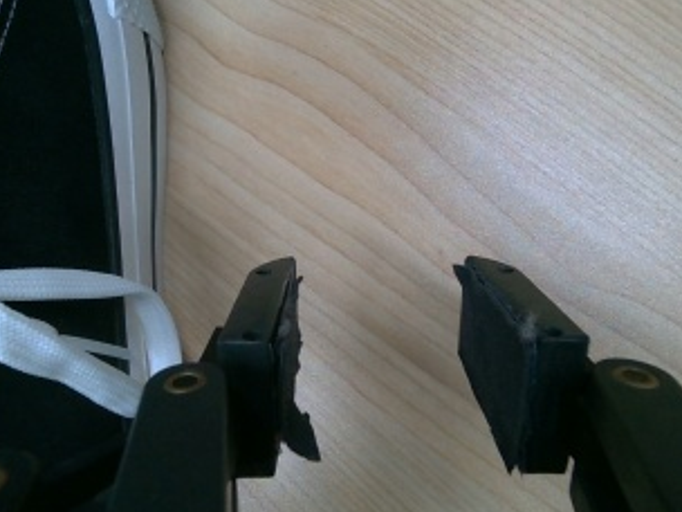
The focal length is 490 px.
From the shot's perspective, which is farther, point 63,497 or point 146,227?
point 146,227

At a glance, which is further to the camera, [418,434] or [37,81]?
[418,434]

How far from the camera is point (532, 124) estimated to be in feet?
0.491

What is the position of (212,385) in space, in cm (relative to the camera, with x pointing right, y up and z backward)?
(-1.8, -1.8, -6.8)

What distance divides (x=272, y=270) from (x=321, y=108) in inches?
3.13

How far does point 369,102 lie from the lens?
15.6 centimetres

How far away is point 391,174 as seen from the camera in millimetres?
153

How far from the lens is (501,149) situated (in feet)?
0.492

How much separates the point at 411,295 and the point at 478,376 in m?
0.057

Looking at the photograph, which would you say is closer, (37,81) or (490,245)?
(37,81)

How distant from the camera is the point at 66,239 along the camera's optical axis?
0.387 feet

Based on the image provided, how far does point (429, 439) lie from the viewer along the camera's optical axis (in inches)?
5.66

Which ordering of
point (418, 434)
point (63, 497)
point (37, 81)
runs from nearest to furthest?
point (63, 497)
point (37, 81)
point (418, 434)

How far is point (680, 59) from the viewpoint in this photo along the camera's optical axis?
14.7 centimetres

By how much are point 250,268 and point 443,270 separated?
0.060 m

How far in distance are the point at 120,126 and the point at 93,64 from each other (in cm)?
1.8

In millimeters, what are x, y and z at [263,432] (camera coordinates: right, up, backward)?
(-12, -27, -74)

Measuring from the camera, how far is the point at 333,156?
15.6 cm

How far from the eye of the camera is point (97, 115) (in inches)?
5.13

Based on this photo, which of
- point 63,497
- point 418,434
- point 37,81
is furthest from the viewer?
point 418,434

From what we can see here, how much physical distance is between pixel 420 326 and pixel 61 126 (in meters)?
0.112

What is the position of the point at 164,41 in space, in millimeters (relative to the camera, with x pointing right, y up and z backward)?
(-60, 73, -166)

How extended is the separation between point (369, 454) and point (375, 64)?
0.122 meters
